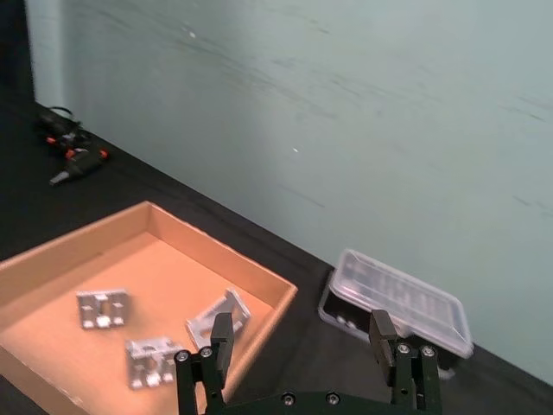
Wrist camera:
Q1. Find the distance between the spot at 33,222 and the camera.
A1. Close to 36.5 centimeters.

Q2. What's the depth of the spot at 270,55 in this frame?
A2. The spot at 270,55 sits about 69.3 centimeters away.

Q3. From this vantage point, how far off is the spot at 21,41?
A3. It's about 82.4 centimeters away.

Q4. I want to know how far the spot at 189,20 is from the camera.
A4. Depth: 74.7 centimeters.

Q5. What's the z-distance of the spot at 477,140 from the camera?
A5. That's 58.3 centimeters.

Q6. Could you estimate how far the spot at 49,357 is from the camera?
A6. Looks like 25.2 centimeters.

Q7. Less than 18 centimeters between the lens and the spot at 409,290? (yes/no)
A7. No

